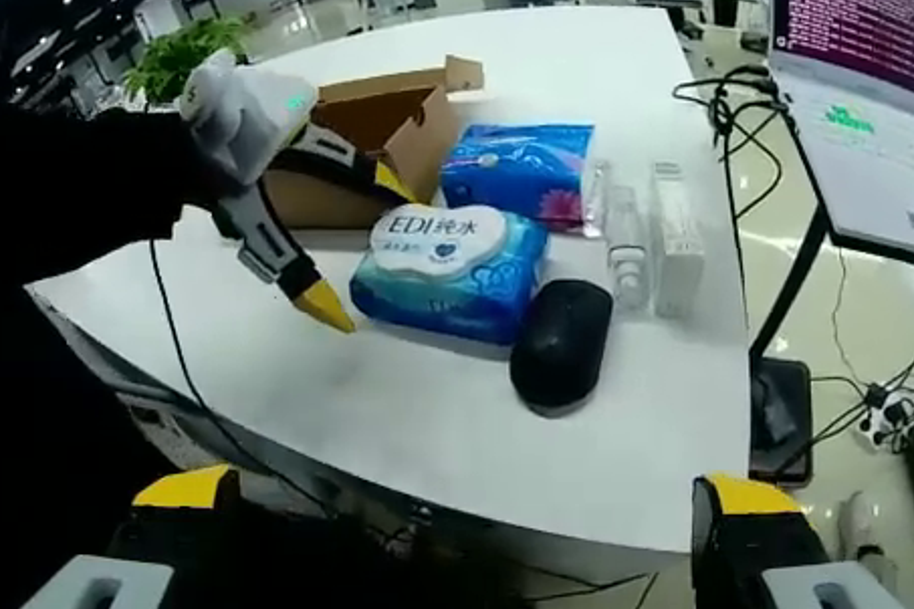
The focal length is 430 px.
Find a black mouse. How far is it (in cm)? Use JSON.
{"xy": [557, 351], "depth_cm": 26.1}
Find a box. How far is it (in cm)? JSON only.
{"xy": [414, 148], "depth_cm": 40.7}
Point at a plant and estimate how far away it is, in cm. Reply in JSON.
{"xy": [176, 53], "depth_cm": 78.6}
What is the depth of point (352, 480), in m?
0.283
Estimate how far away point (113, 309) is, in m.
0.500
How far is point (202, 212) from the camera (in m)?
0.600
